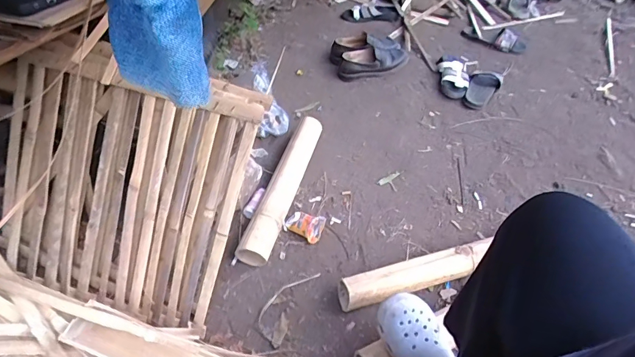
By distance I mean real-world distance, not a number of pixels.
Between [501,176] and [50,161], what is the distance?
3.818ft

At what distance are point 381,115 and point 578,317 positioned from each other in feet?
3.260

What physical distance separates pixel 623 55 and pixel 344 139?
4.664ft

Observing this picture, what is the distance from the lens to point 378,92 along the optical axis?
4.659 feet

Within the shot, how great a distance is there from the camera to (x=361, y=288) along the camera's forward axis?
89.3 centimetres

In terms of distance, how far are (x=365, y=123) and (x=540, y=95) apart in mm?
693

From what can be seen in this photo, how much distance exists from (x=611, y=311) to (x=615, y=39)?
6.180 ft

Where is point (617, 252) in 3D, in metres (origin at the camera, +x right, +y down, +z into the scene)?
(0.293, 0.072, 0.403)

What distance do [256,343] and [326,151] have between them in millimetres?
591

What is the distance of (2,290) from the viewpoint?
0.834 metres

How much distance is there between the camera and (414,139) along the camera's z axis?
1316mm

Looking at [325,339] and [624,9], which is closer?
[325,339]

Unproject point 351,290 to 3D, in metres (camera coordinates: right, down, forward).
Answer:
(0.074, 0.241, 0.889)

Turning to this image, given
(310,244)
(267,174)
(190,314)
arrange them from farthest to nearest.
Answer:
(267,174) → (310,244) → (190,314)

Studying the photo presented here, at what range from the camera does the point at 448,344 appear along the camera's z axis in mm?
781

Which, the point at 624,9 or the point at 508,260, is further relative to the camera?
the point at 624,9

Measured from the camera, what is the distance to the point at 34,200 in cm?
87.1

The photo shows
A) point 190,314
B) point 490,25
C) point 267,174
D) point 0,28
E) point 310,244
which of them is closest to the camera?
point 0,28

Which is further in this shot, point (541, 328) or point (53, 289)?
point (53, 289)

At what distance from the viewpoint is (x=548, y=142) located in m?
1.346

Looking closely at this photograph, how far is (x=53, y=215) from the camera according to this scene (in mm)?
856

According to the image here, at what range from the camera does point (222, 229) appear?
792 mm

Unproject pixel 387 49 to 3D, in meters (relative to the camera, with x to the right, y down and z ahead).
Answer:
(0.252, -0.464, 1.478)
